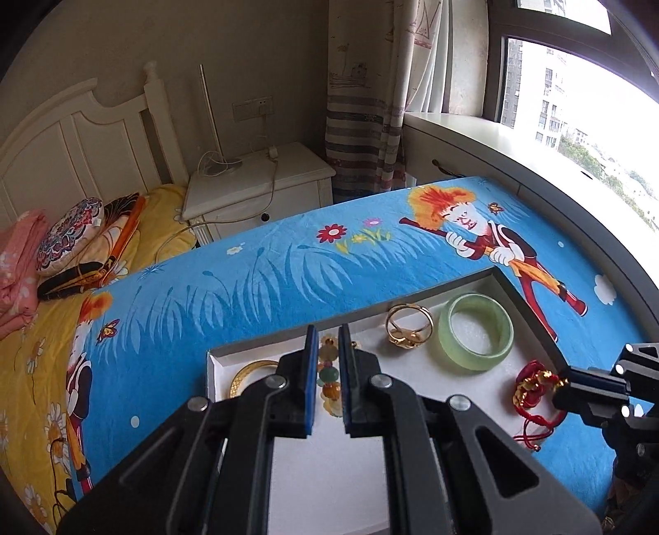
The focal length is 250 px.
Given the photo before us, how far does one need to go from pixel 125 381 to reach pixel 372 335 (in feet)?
0.859

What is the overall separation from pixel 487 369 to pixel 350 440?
132 mm

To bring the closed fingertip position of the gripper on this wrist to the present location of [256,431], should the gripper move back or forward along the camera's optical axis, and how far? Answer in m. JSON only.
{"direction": "back", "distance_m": 0.074}

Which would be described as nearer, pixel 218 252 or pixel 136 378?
pixel 136 378

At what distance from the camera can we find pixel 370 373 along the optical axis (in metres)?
0.088

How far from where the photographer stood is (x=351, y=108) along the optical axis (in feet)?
2.404

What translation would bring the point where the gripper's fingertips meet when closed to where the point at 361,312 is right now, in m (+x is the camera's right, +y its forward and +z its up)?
(0.027, 0.075, 0.000)

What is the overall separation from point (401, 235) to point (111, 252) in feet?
2.685

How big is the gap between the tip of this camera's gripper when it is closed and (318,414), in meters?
0.085

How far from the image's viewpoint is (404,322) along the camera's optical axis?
0.731 ft

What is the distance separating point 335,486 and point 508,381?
0.168m

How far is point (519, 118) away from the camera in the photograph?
23.85 inches

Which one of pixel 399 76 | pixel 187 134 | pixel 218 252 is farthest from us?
pixel 187 134

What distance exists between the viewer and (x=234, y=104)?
0.822 meters

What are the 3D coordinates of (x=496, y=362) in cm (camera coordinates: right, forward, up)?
(14.3, 17.3, -7.9)

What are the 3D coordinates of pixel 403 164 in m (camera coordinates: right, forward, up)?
(0.234, 0.731, 0.336)

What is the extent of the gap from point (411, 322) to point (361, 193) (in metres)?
0.766

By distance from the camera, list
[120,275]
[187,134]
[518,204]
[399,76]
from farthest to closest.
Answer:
1. [187,134]
2. [120,275]
3. [399,76]
4. [518,204]

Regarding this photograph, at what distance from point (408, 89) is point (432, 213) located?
1.573ft

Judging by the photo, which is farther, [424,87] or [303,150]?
[303,150]

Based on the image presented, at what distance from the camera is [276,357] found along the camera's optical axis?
199 millimetres

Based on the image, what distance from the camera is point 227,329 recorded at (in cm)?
23.1

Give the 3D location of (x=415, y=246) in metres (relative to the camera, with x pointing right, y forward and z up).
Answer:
(0.106, 0.298, 0.030)

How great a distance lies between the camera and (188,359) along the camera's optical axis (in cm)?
20.7

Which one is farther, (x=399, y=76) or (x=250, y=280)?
(x=399, y=76)

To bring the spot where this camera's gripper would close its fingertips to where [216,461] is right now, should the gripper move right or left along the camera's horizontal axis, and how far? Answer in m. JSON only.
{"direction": "left", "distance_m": 0.033}

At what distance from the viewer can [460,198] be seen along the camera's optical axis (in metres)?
0.379
